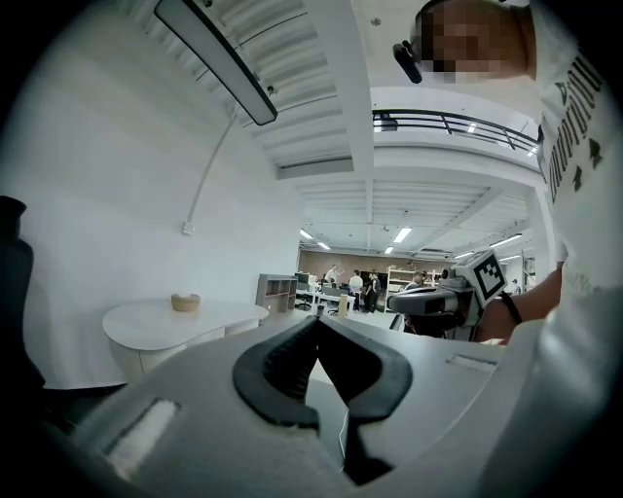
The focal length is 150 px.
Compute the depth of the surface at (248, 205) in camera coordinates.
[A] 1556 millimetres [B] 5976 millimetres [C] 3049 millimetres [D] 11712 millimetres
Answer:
A
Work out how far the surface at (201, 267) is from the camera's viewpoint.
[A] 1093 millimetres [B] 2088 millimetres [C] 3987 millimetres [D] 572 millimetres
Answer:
A
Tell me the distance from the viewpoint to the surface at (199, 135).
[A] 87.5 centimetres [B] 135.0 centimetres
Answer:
A
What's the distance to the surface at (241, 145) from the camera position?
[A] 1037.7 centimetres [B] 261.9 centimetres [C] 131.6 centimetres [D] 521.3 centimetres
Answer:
C
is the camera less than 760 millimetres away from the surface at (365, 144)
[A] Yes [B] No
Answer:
B
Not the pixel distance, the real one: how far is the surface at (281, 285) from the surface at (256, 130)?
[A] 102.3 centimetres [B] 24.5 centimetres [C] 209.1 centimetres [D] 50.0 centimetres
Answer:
C
